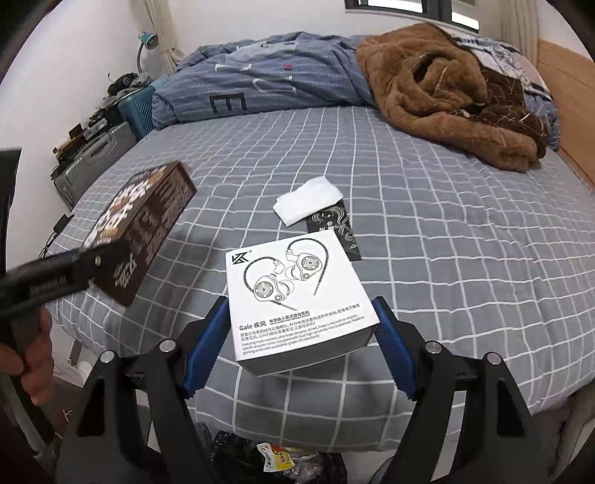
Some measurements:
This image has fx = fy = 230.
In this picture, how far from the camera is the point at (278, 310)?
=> Approximately 10.6cm.
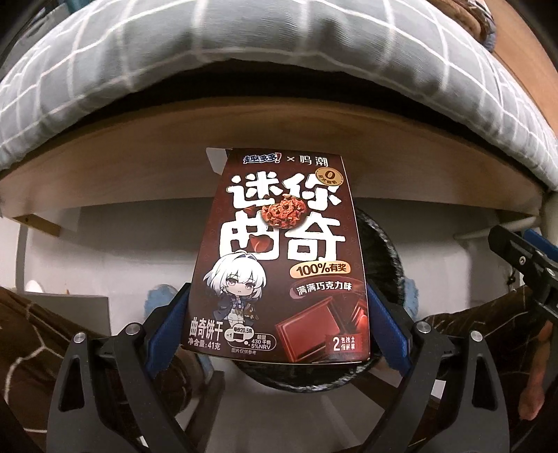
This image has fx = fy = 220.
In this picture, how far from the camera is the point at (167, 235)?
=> Approximately 51.3cm.
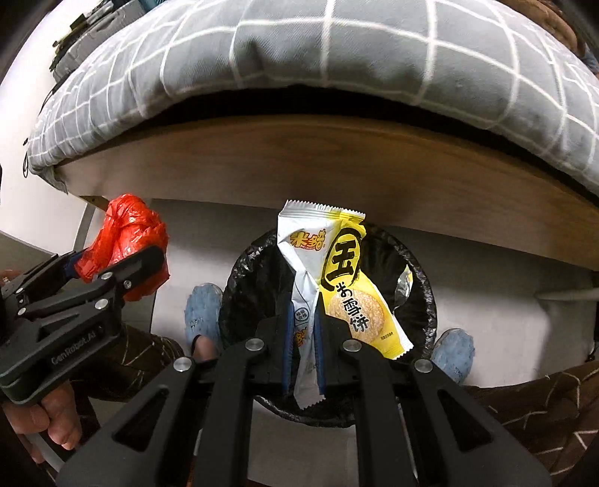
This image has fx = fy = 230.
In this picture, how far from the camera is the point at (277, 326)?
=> Approximately 8.9cm.
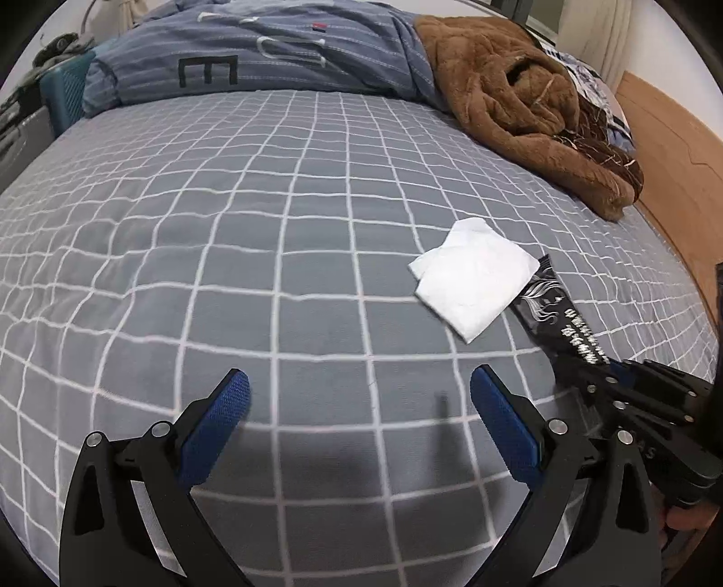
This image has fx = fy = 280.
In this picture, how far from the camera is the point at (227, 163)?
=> Approximately 23.9cm.
